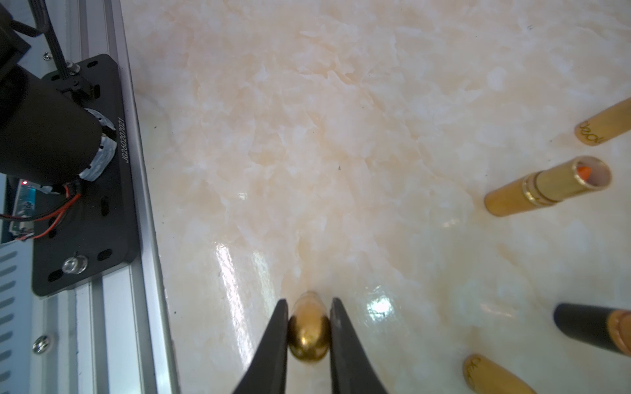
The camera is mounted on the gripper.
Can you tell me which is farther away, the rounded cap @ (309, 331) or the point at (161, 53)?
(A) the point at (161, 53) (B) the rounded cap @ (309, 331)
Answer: A
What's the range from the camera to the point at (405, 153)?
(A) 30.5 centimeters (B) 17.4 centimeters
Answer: B
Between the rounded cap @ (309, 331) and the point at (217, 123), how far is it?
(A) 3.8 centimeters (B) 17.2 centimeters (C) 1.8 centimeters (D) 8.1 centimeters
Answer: B
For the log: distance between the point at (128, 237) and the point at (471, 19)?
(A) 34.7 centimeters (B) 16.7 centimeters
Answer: A
